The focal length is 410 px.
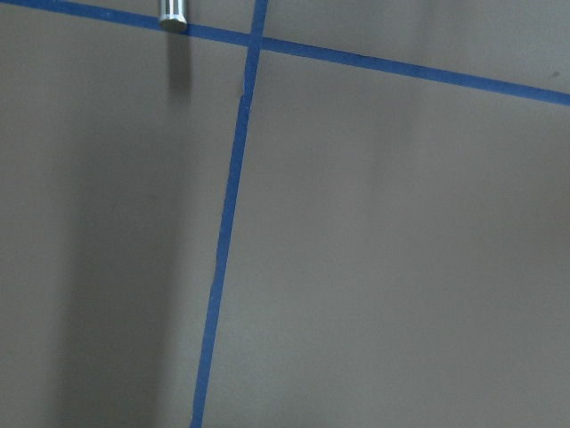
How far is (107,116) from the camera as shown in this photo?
1.087 ft

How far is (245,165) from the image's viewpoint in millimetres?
341

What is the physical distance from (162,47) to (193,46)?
0.025 m

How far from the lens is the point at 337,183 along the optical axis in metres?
0.347

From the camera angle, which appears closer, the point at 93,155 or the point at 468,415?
the point at 93,155

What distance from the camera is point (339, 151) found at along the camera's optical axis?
34.6cm

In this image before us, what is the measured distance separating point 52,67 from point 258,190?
0.190 m

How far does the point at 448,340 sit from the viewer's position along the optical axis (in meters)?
0.363

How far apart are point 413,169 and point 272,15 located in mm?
173

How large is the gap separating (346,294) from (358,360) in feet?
0.196

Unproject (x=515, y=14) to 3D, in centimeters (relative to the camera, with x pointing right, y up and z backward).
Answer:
(19.4, 16.8, -34.8)

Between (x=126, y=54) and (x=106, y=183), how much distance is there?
0.341 ft

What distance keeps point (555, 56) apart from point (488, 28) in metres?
0.064

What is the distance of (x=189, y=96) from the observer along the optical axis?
33.5cm

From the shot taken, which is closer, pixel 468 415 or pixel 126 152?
pixel 126 152

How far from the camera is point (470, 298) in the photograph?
0.362 metres

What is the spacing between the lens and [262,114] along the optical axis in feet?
1.114

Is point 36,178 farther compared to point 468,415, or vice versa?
point 468,415

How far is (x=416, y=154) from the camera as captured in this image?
0.350 m

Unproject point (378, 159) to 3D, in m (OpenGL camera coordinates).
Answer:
(0.078, 0.045, -0.348)

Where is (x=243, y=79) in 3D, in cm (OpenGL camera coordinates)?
(-3.5, 10.8, -33.7)
